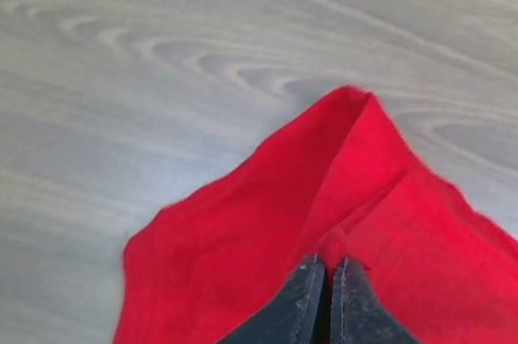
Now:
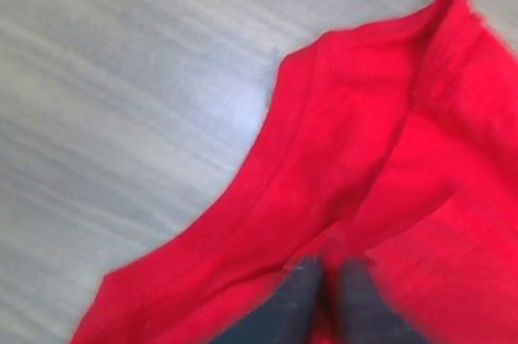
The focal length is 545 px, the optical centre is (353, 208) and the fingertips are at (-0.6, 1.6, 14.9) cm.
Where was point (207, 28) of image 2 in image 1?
[58, 227]
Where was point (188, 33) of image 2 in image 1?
[41, 237]
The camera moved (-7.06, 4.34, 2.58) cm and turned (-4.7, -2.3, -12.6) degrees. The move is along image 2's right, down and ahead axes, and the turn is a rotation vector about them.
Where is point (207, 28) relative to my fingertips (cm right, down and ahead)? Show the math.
Same point in image 1: (58, 227)
Lens distortion: small
With the camera's turn undone = (58, 227) rotated by (4.7, 2.3, 12.6) degrees = (92, 121)
Parallax in x = 92 − 207 = -115 px
Pixels from centre = 92 − 353 = -261 px
Depth = (focal length × move right − pixels from centre × move ahead) ÷ parallax = (545 × (-7.06) − (-261) × 2.58) ÷ (-115) = (-3847.7 − (-673.38)) ÷ (-115) = -3174.32 ÷ (-115) = 27.6 cm
Right of the camera = (x − centre x) × depth ÷ focal length = (207 − 353) × 27.6 ÷ 545 = -7.4 cm
Down from the camera = (y − centre y) × depth ÷ focal length = (28 − 208) × 27.6 ÷ 545 = -9.1 cm
Offset = (right, down, depth) − fingertips = (-7.4, -9.1, 27.6) − (-0.6, 1.6, 14.9) = (-6.8, -10.7, 12.7) cm
Between the fingers? no
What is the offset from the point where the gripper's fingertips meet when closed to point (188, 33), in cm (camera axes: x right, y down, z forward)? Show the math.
Same point in image 1: (41, 237)
Lens distortion: small
With the camera's turn undone = (41, 237) rotated by (4.7, 2.3, 12.6) degrees = (74, 127)
Parallax in x = 74 − 188 = -114 px
Pixels from centre = 74 − 353 = -279 px
Depth = (focal length × move right − pixels from centre × move ahead) ÷ parallax = (545 × (-7.06) − (-279) × 2.58) ÷ (-114) = (-3847.7 − (-719.82)) ÷ (-114) = -3127.88 ÷ (-114) = 27.4 cm
Right of the camera = (x − centre x) × depth ÷ focal length = (188 − 353) × 27.4 ÷ 545 = -8.3 cm
Down from the camera = (y − centre y) × depth ÷ focal length = (33 − 208) × 27.4 ÷ 545 = -8.8 cm
Offset = (right, down, depth) − fingertips = (-8.3, -8.8, 27.4) − (-0.6, 1.6, 14.9) = (-7.7, -10.4, 12.5) cm
Between the fingers? no
